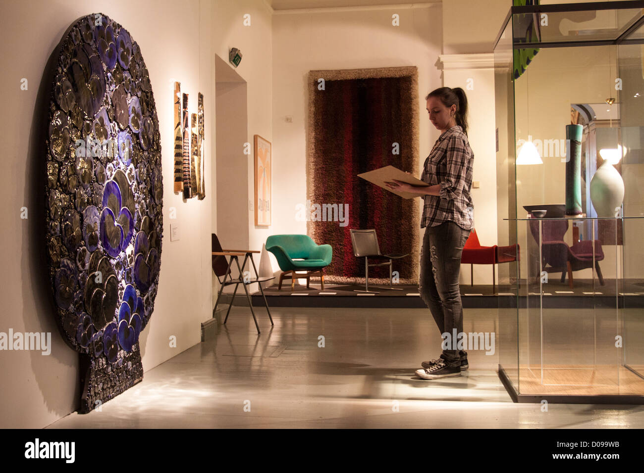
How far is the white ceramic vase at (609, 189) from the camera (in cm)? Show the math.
Endpoints: (607, 160), (607, 217)
Physical size: about 29.3 cm
Size in the image = 217 - 160 = 57 px
Focal length: about 550 px
Distance = focal length * physical size / size in the image = 550 * 29.3 / 57 = 282.7 cm
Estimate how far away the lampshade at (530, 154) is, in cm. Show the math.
Endpoints: (515, 161), (542, 161)
Physical size: about 13.8 cm
Size in the image = 542 - 515 = 27 px
Distance = focal length * physical size / size in the image = 550 * 13.8 / 27 = 281.1 cm
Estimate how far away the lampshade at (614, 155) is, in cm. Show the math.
Endpoints: (598, 152), (626, 152)
Physical size: about 14.5 cm
Size in the image = 626 - 598 = 28 px
Distance = focal length * physical size / size in the image = 550 * 14.5 / 28 = 284.8 cm
